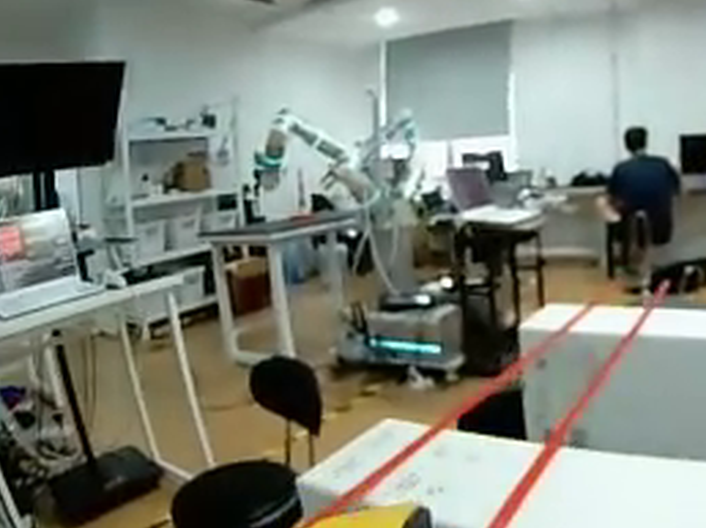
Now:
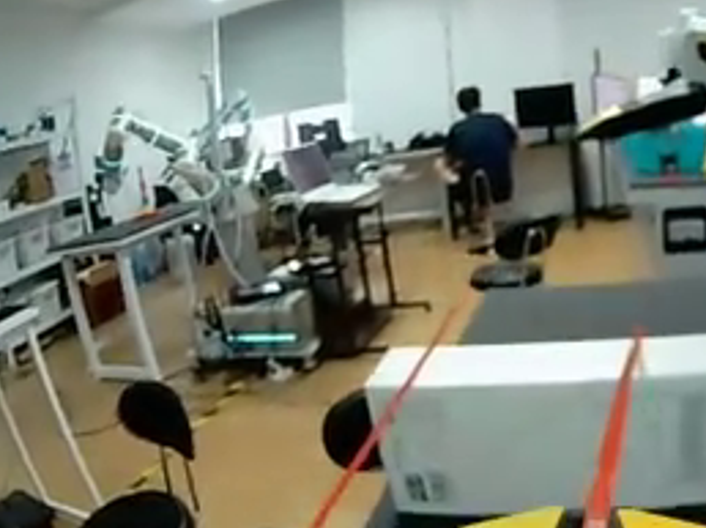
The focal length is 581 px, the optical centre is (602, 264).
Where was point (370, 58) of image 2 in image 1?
[536, 94]
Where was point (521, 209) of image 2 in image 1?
[679, 252]
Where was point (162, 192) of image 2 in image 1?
[320, 200]
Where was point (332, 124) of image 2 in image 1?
[496, 155]
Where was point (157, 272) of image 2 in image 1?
[306, 276]
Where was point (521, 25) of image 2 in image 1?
[687, 71]
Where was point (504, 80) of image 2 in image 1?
[670, 124]
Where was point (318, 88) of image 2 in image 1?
[483, 120]
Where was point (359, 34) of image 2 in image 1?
[526, 69]
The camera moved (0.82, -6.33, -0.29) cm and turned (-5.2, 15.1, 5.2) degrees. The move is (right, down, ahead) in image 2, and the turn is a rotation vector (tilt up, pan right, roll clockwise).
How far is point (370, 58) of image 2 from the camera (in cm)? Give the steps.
Same point in image 1: (536, 94)
Lens distortion: too large to triangulate
Depth by eye ~ 469.8 cm
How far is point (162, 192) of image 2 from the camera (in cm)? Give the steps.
Same point in image 1: (320, 200)
Lens distortion: too large to triangulate
Depth by eye ~ 409.3 cm
